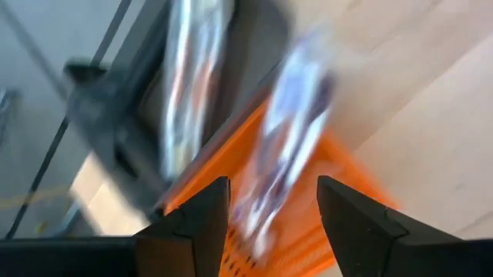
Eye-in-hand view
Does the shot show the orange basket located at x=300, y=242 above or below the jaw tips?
below
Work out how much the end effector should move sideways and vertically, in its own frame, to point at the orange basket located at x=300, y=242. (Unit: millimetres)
right: 37 millimetres; down: 110 millimetres
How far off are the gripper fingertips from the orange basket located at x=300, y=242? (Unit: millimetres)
144 millimetres
